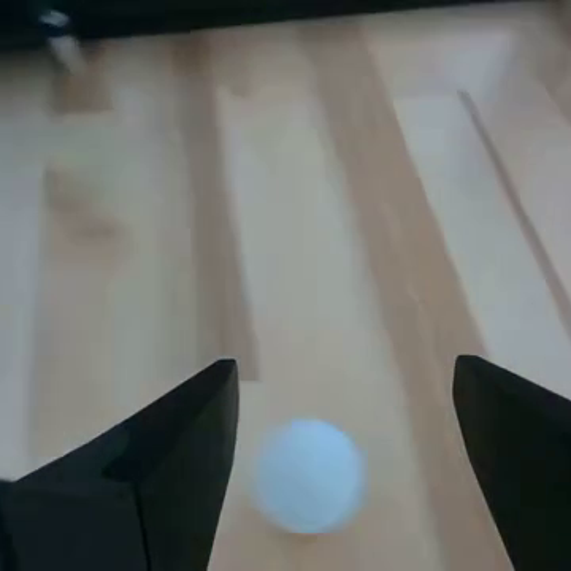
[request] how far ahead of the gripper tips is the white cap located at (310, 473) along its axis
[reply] About 0.5 centimetres.
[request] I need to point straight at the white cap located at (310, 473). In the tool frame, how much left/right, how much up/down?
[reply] Left by 0.7 centimetres, then down by 2.8 centimetres.
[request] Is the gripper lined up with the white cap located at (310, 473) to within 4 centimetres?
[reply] Yes.
